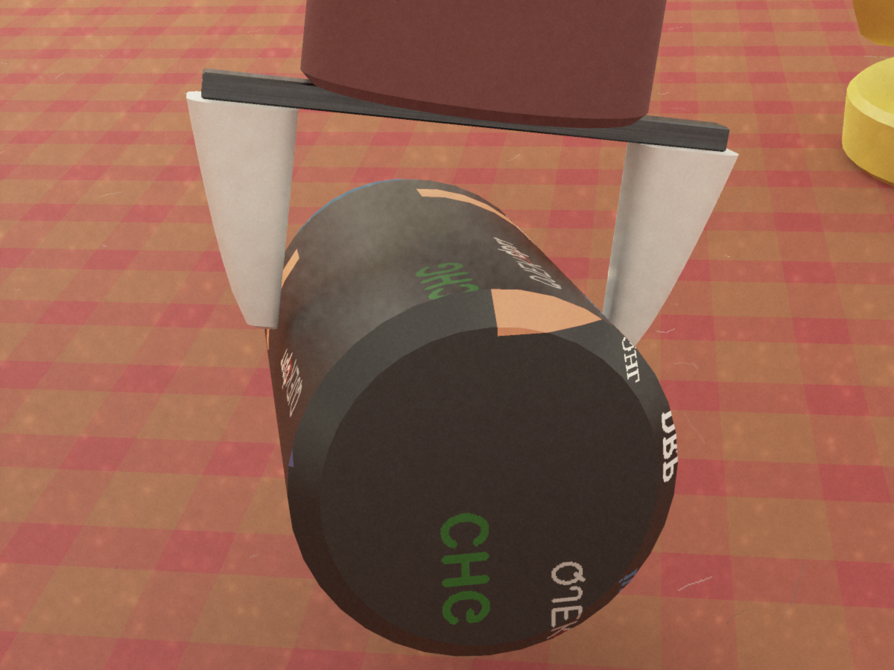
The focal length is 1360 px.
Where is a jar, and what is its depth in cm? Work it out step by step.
Pixel: (460, 425)
Edges: (304, 561), (580, 292)
Apparent size = √((580 − 304)² + (561 − 292)²) = 385 px
Actual size ≈ 8.0 cm
Depth = focal length × actual size ÷ apparent size = 1360 × 8.0 ÷ 385 = 28.3 cm
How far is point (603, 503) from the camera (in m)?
0.279
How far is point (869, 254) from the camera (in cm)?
59.4
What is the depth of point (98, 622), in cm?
40.4
